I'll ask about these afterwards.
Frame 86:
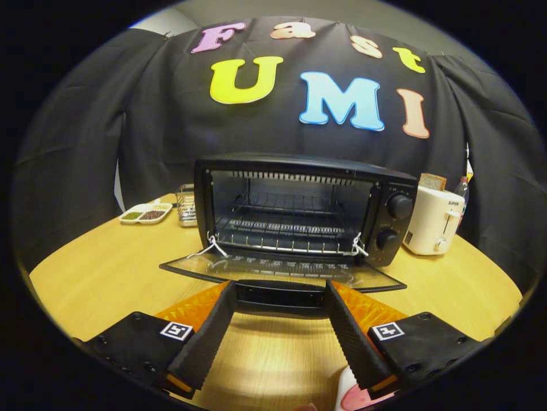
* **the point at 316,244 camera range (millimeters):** 306
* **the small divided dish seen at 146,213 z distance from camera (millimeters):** 461
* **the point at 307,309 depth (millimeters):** 126
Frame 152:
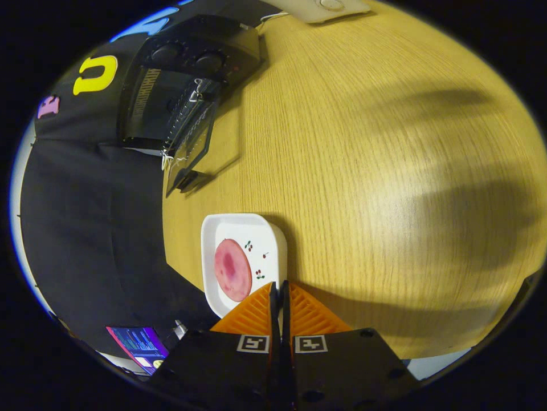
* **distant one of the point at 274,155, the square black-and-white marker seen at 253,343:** point at 274,155
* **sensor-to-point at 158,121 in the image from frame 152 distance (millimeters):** 351
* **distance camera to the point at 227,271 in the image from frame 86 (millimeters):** 263
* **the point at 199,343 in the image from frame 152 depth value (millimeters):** 53
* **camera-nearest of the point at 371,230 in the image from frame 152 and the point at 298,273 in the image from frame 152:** point at 371,230 in the image from frame 152
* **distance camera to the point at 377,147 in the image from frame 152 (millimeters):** 102
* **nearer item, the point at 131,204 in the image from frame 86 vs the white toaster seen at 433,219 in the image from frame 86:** white toaster seen at 433,219 in the image from frame 86
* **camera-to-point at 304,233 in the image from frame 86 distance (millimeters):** 343
